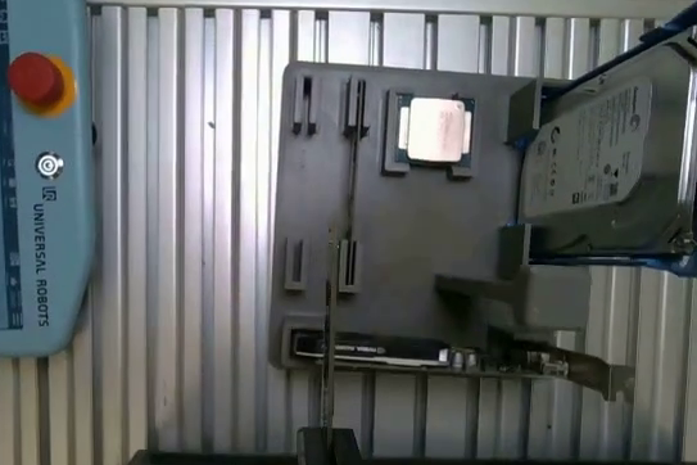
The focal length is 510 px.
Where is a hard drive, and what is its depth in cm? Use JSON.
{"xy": [609, 172], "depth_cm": 26.2}
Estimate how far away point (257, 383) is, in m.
0.37
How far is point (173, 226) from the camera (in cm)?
36.3
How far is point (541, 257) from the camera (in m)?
0.33
